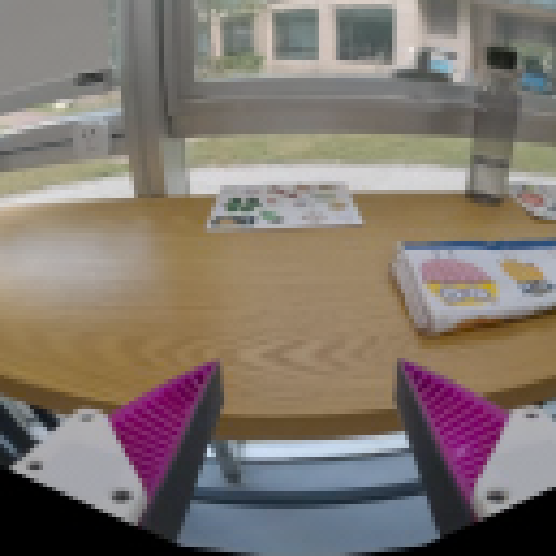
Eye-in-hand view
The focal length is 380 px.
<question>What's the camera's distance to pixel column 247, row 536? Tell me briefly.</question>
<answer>Pixel column 247, row 536 lies at roughly 92.7 cm from the camera.</answer>
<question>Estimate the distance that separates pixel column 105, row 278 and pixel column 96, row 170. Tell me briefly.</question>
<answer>Straight-line distance, pixel column 105, row 278 to pixel column 96, row 170: 35.2 cm.</answer>
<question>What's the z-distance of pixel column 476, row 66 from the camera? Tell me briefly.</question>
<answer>Pixel column 476, row 66 is at a depth of 54.7 cm.</answer>
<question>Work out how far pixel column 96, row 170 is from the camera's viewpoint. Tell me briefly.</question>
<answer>Pixel column 96, row 170 has a depth from the camera of 65.9 cm.</answer>
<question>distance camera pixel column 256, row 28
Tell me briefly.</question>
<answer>From the lens, pixel column 256, row 28 is about 53.8 cm away.</answer>
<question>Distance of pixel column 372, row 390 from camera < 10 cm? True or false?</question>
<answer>false</answer>
